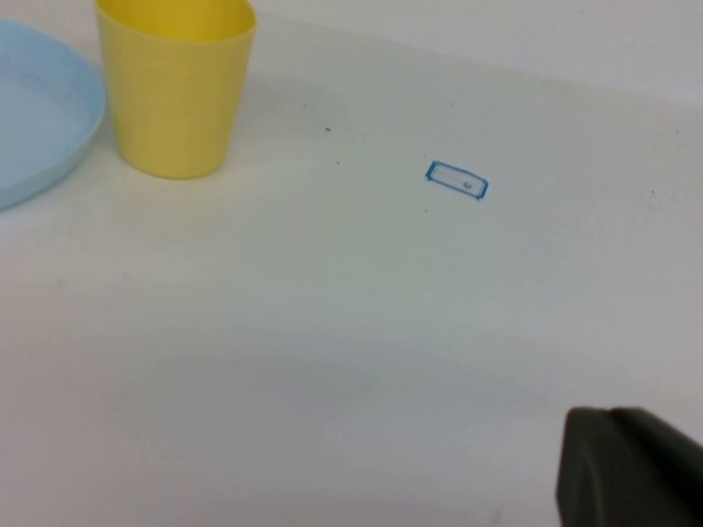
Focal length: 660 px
Prompt: Depth estimate for the surface at (554,340), please.
Response: Its depth is about 31.6 cm.

Prompt: I need the actual distance from the cup near (177,87) to the small blue-outlined label near (456,181), not the on-screen one.
Response: Looks like 17.0 cm.

Prompt: Has the small blue-outlined label near (456,181) got more than 90 cm of space between it and the camera? (yes/no)
Response: no

Prompt: How far are the surface at (388,339) and the surface at (330,213) from each other?
Response: Roughly 8.3 cm in a straight line.

Prompt: From where this photo was taken, how far away is the cup near (177,87)?
Response: The camera is 29.5 cm from the cup near (177,87).

Prompt: Say which is more distant from the camera: the surface at (678,47) or the surface at (346,156).
Response: I'd go with the surface at (678,47).

Prompt: Work out how far the surface at (173,276) is from the camera's viewpoint.
Response: That's 28.9 cm.

